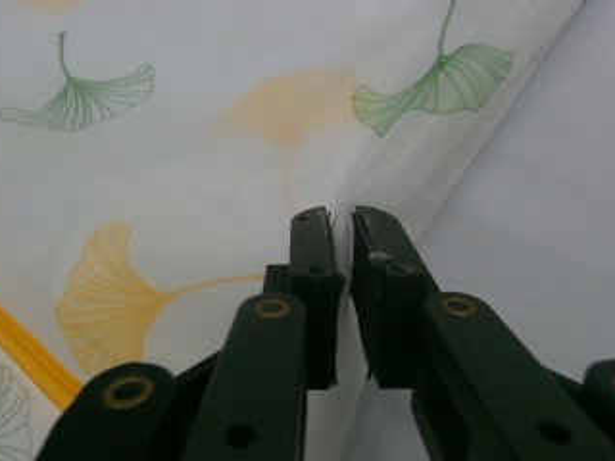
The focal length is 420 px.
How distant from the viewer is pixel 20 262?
0.493 feet

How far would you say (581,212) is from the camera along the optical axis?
117 mm

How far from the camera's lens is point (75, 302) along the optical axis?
0.14m

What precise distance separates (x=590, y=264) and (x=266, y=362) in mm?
101

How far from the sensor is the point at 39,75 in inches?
6.93

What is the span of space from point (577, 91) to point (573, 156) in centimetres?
2.3

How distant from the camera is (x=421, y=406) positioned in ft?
0.24

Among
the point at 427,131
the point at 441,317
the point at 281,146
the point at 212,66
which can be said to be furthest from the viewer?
the point at 212,66

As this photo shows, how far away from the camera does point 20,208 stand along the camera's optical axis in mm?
157

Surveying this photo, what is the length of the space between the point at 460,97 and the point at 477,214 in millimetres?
34

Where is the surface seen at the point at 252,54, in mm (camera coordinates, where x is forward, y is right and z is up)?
(158, -21, 67)

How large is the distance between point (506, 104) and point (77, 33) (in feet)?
0.57

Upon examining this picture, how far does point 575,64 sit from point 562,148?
3.0cm

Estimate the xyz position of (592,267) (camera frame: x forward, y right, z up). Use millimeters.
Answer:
(113, 79, -10)

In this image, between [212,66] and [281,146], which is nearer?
[281,146]

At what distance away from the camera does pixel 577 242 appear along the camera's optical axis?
11.5 cm

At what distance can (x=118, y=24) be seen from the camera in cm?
17.6

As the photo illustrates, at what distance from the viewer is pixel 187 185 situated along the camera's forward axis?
0.14 m

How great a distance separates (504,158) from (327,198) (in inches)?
2.25

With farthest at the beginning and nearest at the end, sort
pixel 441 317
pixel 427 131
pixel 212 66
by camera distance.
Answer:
pixel 212 66
pixel 427 131
pixel 441 317

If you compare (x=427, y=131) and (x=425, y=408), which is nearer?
(x=425, y=408)

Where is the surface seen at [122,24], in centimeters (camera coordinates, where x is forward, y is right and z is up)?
(17.5, -7.7, 8.6)

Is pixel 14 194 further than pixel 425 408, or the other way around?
pixel 14 194
